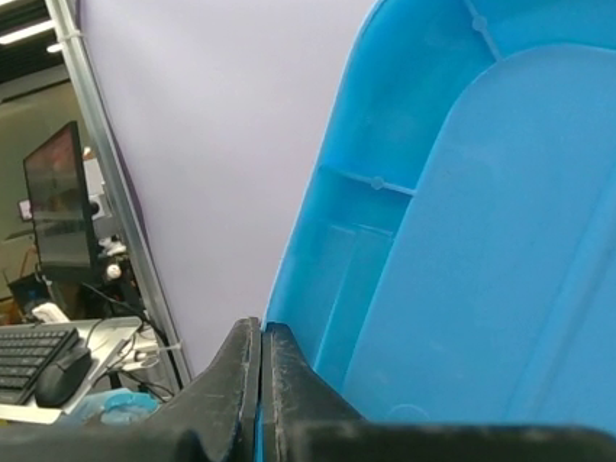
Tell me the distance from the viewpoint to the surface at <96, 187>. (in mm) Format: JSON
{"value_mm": 814}
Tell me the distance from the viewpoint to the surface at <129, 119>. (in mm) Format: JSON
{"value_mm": 802}
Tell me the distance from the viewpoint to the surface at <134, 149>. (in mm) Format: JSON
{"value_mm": 810}
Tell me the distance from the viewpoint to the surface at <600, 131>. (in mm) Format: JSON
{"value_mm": 137}
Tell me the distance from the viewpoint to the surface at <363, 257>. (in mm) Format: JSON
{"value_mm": 149}
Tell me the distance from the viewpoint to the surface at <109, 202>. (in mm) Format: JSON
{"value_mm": 807}
